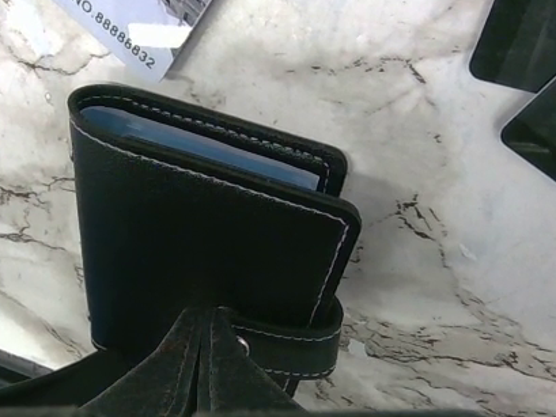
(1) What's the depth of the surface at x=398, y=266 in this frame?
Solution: The depth is 14.3 cm.
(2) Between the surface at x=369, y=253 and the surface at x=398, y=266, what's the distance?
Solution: approx 0.8 cm
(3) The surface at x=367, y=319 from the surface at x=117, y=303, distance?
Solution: Around 7.8 cm.
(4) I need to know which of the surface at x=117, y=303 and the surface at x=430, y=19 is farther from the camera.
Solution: The surface at x=117, y=303 is the more distant one.
